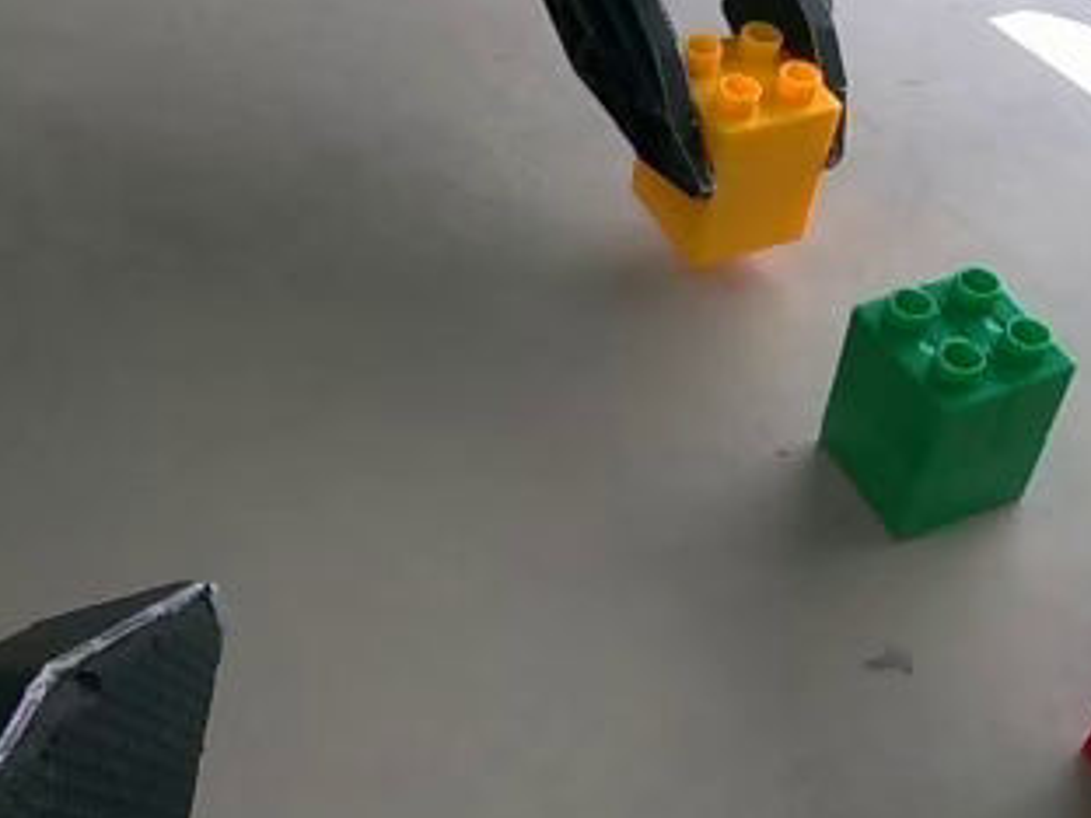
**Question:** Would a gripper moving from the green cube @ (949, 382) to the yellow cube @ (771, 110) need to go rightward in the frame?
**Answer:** No

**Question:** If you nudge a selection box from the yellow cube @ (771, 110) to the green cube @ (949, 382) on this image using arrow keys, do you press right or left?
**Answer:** Right

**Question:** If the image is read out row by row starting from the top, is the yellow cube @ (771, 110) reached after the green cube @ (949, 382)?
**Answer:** No

